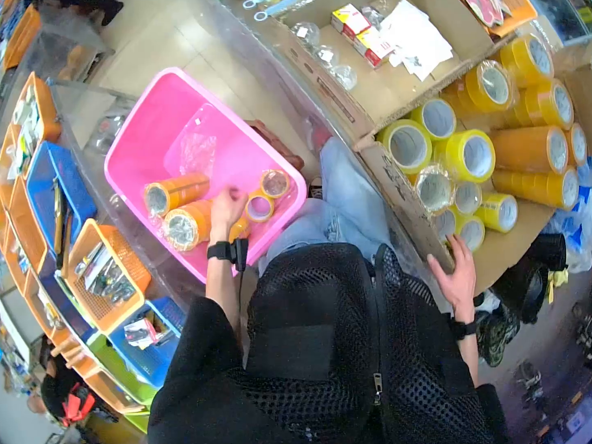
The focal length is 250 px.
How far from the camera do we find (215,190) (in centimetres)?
86.1

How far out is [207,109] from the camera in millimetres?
765

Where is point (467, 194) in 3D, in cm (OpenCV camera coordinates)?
(39.9, -6.2, 48.8)

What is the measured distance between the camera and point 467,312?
349 millimetres

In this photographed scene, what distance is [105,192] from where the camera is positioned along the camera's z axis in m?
1.098

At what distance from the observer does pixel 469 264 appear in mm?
383

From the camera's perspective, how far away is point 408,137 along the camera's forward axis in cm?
45.9

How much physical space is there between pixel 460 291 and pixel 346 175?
0.365 m

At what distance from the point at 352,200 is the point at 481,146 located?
12.26 inches

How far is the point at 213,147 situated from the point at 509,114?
0.882 m

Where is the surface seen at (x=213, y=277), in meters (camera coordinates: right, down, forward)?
(-0.147, 0.100, 0.426)

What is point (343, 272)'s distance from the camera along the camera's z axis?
0.366m

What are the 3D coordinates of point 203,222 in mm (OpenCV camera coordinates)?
(-232, 1, 606)

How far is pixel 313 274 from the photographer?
38.3 centimetres

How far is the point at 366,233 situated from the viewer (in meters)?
0.503

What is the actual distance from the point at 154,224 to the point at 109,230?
0.629 feet

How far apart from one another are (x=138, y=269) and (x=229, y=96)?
1.066 metres
